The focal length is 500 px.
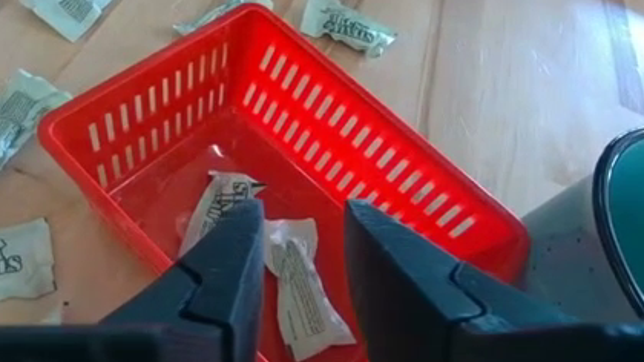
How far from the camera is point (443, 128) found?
30.0 centimetres

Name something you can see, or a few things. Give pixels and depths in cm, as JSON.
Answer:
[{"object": "packet", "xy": [301, 283], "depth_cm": 20.8}]

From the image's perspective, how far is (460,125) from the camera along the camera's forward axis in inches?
12.08

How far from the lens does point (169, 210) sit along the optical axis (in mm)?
213

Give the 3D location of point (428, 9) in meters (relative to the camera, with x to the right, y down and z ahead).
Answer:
(0.075, -0.121, 0.355)

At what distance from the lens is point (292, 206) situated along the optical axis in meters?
0.235

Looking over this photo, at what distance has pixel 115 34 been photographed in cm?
25.0

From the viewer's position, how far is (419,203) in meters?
0.221

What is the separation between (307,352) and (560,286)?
9.2cm

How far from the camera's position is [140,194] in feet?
0.692

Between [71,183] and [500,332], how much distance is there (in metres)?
0.194

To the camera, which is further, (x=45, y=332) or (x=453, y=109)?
(x=453, y=109)

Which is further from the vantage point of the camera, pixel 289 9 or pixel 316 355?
pixel 289 9

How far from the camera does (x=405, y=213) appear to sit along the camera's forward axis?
9.00 inches

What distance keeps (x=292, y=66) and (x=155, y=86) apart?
0.062 metres

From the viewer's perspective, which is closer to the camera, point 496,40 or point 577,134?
point 577,134

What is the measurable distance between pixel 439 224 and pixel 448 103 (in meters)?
0.115

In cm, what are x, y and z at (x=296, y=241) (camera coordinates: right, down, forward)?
(-1.1, 2.6, 21.9)
